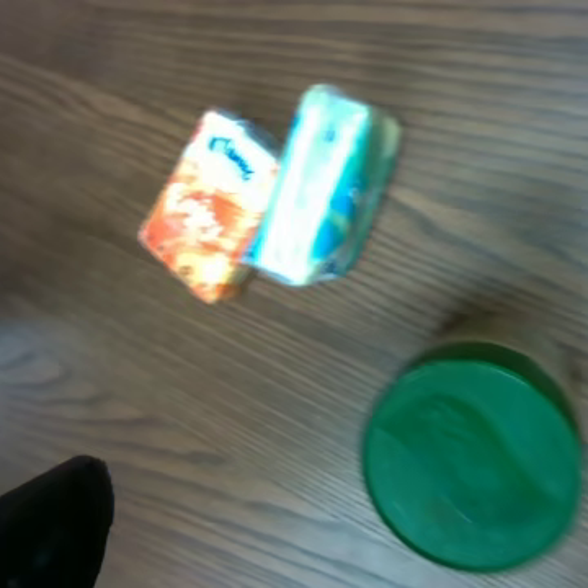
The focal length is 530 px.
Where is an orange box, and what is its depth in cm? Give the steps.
Pixel: (200, 227)
Opposite edges: (180, 276), (259, 131)
Size in the image = √((259 - 180)² + (276 - 131)²) = 165 px
Real size ≈ 7.5 cm
Depth = focal length · real size / size in the image = 530 · 7.5 / 165 = 24.1 cm
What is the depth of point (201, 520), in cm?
29.2
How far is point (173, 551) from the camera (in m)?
0.300
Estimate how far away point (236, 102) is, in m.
0.260
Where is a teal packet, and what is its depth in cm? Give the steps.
Pixel: (345, 138)
Opposite edges: (295, 284), (358, 102)
Size in the image = √((358 - 295)² + (284 - 102)²) = 193 px
Real size ≈ 7.2 cm
Depth = focal length · real size / size in the image = 530 · 7.2 / 193 = 19.8 cm
